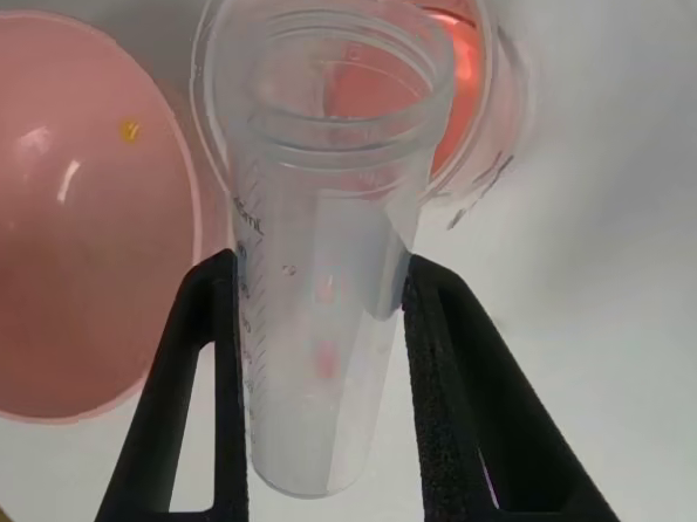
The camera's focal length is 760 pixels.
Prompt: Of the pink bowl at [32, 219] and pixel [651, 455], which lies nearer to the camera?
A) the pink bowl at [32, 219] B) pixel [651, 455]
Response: B

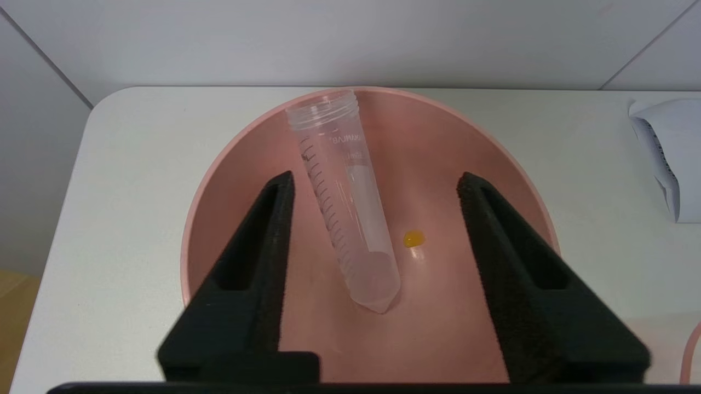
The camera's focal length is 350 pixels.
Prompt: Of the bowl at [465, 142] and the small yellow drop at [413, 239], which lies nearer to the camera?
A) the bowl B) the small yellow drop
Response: A

